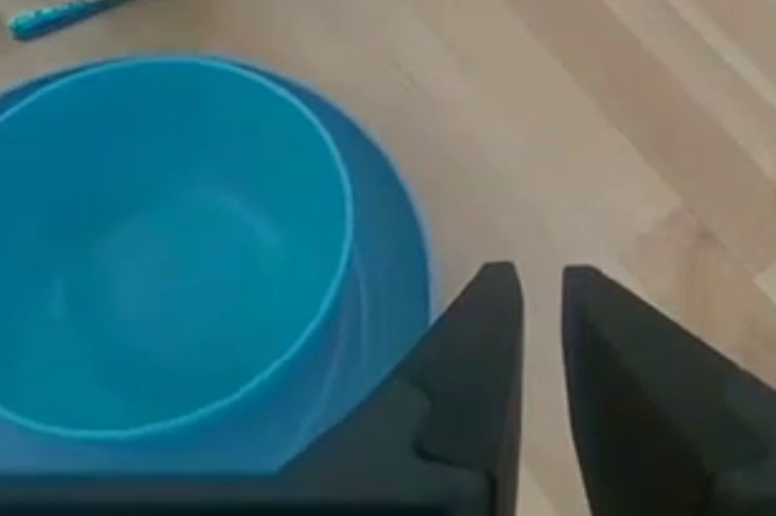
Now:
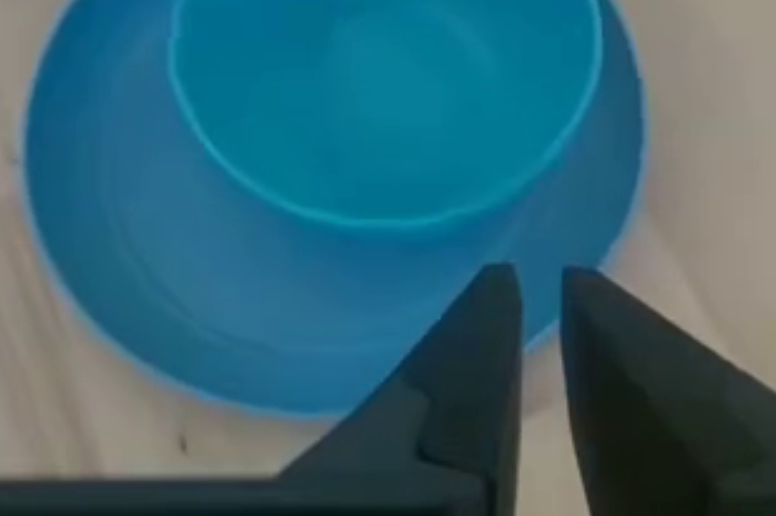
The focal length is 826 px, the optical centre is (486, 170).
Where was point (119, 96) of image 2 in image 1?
out of view
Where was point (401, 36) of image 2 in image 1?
[191, 224]
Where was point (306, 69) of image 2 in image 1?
[94, 271]
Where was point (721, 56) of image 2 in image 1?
[512, 197]
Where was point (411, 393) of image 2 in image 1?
on the gripper
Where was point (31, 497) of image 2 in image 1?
on the gripper
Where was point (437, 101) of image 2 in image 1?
[231, 285]
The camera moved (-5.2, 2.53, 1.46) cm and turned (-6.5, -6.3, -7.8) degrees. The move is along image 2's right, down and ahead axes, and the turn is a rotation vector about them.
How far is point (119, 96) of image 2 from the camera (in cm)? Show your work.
In image 1: out of view, so can't triangulate
Depth ≈ 34.7 cm
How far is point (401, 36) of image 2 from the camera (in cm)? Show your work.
In image 1: (191, 224)
Lens distortion: small
Without the rotation = (191, 224) rotated by (6.5, 6.3, 7.8) degrees = (291, 97)
Disparity in x = 291 - 401 = -110 px
Pixels from centre = 291 - 486 = -195 px
Depth = (focal length · move right - pixels from centre · move ahead) / disparity = (826 · (-5.2) - (-195) · 1.46) / (-110) = (-4295.2 - (-284.7)) / (-110) = -4010.5 / (-110) = 36.5 cm
